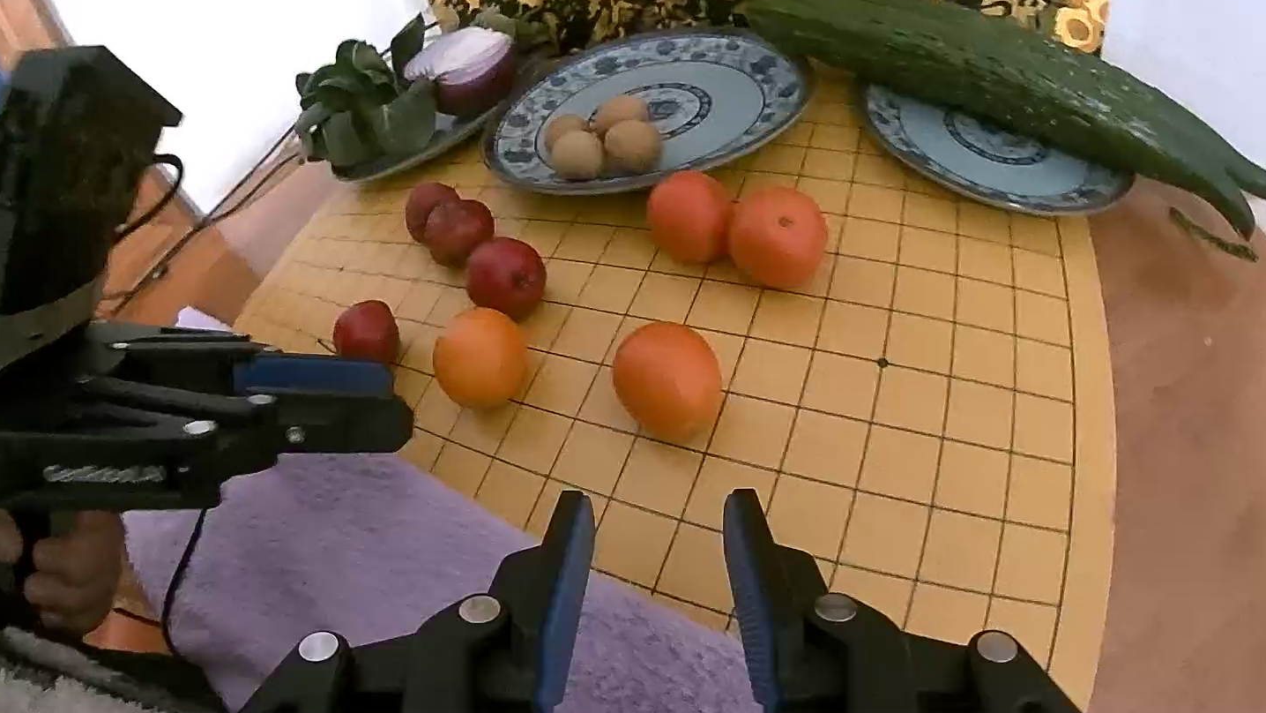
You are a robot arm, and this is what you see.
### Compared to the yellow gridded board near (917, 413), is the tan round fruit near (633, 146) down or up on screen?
up

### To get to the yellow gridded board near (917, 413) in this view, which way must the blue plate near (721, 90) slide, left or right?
right

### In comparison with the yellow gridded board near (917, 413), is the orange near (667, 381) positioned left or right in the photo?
left

